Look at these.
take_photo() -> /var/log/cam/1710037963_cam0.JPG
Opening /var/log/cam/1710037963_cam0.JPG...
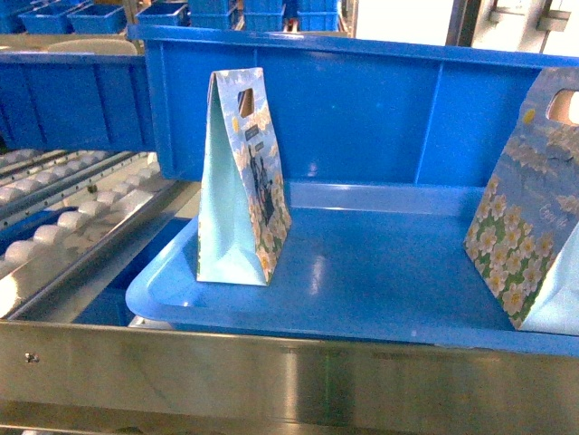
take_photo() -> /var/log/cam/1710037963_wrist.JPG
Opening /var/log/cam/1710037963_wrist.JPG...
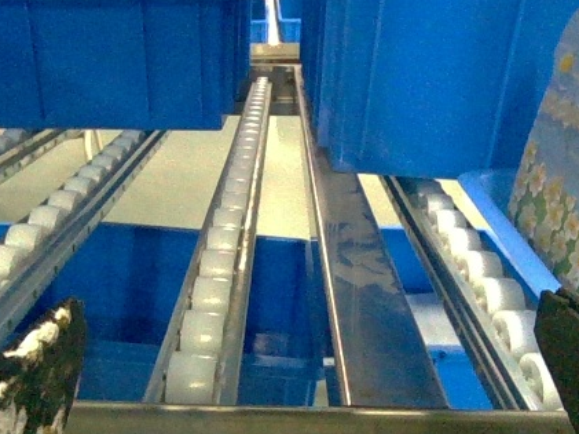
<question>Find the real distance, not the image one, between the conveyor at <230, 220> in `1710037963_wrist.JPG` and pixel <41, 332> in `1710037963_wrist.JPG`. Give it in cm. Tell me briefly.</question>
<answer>approx 33.6 centimeters</answer>
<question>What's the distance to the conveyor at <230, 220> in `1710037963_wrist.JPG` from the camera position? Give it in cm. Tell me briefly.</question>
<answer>Looks like 42.0 centimeters.</answer>
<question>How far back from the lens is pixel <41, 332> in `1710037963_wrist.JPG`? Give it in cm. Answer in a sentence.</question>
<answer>The camera is 8.5 centimeters from pixel <41, 332> in `1710037963_wrist.JPG`.</answer>
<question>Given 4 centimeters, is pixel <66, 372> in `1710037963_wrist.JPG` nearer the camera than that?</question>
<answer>no</answer>
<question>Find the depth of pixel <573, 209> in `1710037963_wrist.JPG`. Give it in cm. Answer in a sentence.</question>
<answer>That's 29.6 centimeters.</answer>
